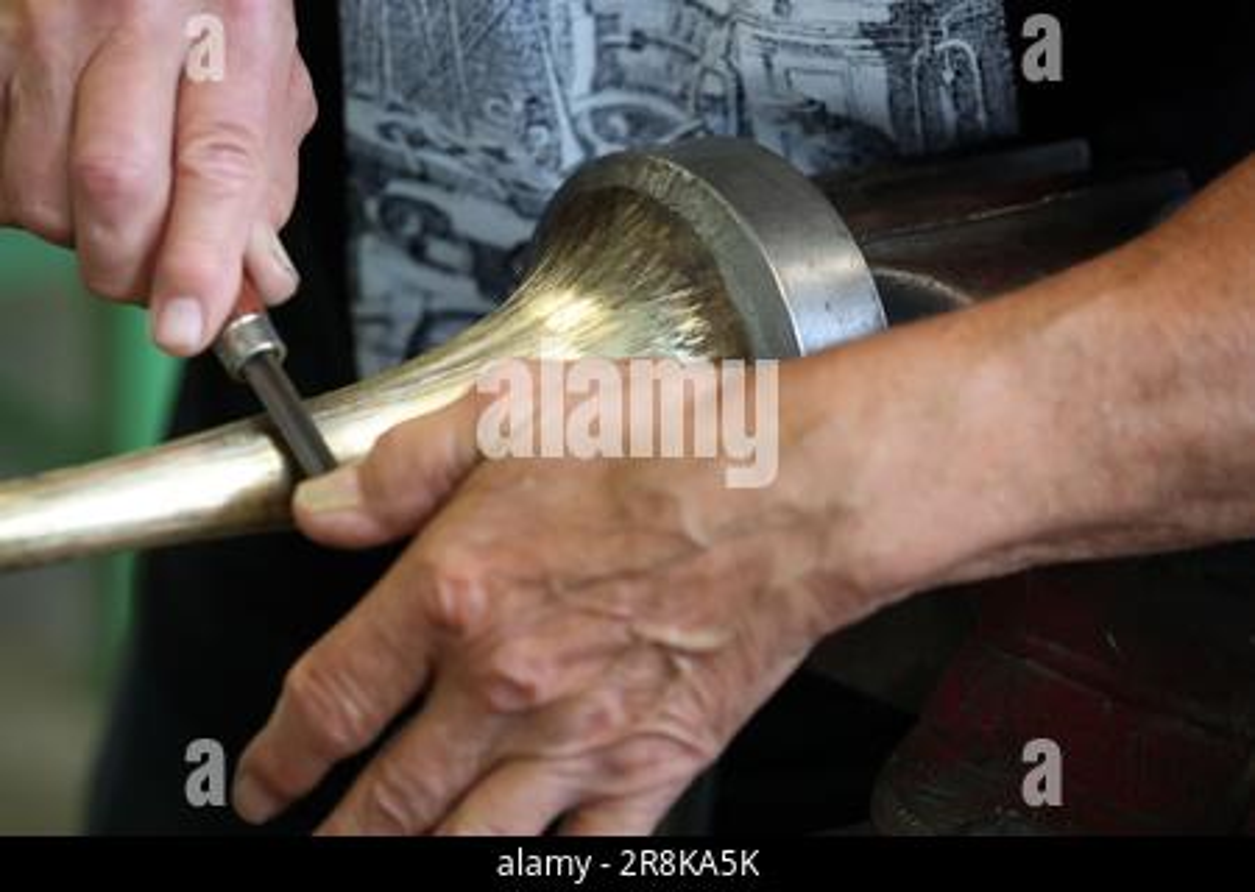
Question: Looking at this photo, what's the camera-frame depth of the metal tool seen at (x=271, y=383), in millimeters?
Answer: 774 millimeters

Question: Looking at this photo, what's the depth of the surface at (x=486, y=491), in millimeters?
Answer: 737 millimeters

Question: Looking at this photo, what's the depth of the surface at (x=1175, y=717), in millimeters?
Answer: 826 millimeters

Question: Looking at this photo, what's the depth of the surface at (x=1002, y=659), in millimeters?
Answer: 844 millimeters

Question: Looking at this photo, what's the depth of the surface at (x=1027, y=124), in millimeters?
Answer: 923 millimeters

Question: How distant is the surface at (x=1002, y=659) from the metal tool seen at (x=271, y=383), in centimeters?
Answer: 23.2 centimeters

